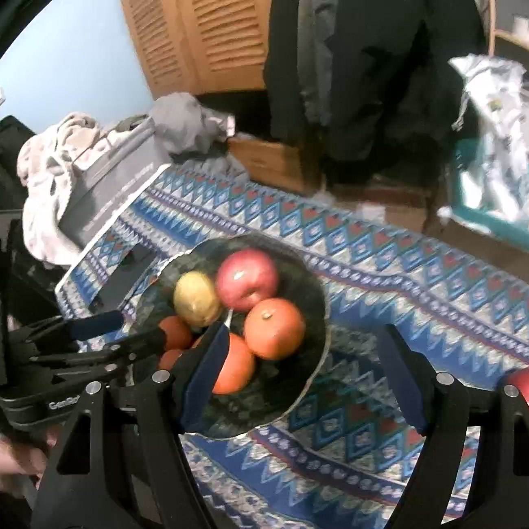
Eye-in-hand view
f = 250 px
Jaw opening for the large orange at 275,326, in inches? Number only.
2.5
Depth comparison between the red apple at 248,276 and the patterned cloth: which is farther?
red apple
